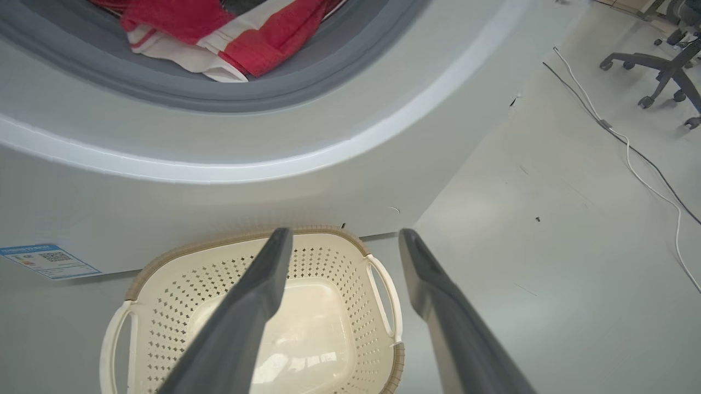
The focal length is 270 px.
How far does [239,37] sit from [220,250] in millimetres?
220

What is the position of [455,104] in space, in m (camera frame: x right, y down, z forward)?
(0.099, -0.084, 0.247)

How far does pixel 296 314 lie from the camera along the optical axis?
383mm

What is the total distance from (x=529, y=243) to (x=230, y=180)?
0.609 meters

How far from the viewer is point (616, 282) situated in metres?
0.560

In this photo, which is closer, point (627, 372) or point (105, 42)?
point (105, 42)

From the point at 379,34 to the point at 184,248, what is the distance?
27.7cm

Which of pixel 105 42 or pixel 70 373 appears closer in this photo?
pixel 105 42

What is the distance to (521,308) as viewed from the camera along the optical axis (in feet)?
1.545

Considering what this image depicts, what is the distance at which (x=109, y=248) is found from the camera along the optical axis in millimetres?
285

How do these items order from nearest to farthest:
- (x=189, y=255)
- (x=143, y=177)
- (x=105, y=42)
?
(x=105, y=42)
(x=143, y=177)
(x=189, y=255)

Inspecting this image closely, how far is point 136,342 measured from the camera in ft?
0.806

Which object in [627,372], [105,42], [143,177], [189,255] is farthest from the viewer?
[627,372]

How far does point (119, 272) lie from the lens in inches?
13.10

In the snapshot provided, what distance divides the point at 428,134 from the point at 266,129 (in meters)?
0.159

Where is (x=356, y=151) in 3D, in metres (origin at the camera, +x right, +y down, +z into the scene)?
(0.007, -0.043, 0.267)

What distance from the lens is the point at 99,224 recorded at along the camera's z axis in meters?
0.248

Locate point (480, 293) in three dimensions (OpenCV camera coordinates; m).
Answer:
(0.231, 0.175, 0.471)

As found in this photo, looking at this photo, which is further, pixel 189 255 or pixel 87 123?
pixel 189 255

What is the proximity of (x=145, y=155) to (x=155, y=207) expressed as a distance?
57 millimetres

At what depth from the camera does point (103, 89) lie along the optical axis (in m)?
0.168

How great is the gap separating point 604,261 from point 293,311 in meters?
0.697

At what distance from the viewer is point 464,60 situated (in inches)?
8.68
